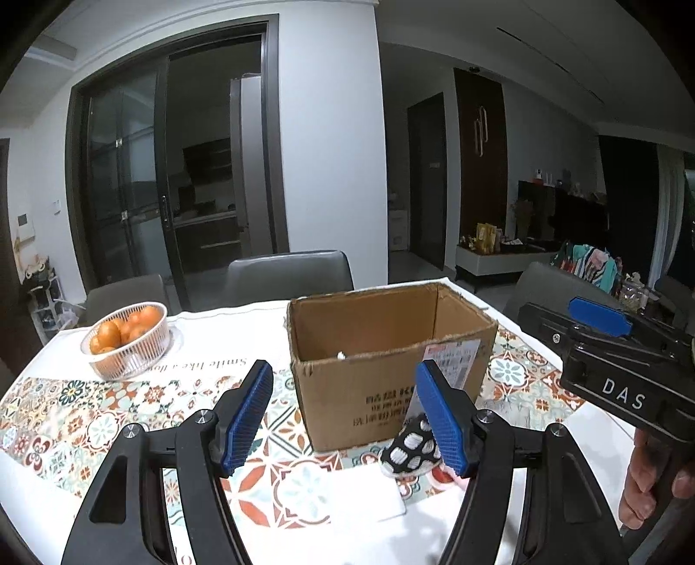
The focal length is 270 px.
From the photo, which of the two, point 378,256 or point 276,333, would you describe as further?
point 378,256

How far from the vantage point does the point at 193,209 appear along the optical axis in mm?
3069

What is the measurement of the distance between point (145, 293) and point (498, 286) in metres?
2.777

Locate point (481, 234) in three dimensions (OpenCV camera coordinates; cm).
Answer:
(131.7, -58.8, 226.8)

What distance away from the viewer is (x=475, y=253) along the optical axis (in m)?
2.224

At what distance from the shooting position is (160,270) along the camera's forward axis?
1.445 m

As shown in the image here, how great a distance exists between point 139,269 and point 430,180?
10.118 feet

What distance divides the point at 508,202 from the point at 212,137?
11.976ft

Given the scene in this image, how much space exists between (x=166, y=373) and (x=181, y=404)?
11.3cm

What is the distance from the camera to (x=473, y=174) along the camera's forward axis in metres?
2.238

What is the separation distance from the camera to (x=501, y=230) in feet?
8.326

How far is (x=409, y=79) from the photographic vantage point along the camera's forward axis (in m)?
2.382

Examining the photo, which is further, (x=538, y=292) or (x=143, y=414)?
(x=538, y=292)

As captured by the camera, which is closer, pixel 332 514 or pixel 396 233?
pixel 332 514

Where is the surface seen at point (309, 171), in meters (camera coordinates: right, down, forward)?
(-0.189, -0.666, 1.319)

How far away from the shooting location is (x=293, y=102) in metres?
1.142

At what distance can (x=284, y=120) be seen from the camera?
117.5 centimetres

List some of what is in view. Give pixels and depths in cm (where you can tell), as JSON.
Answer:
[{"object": "black-and-white netted soft ball", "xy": [411, 445], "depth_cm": 24.1}, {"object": "counter", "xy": [52, 473]}]
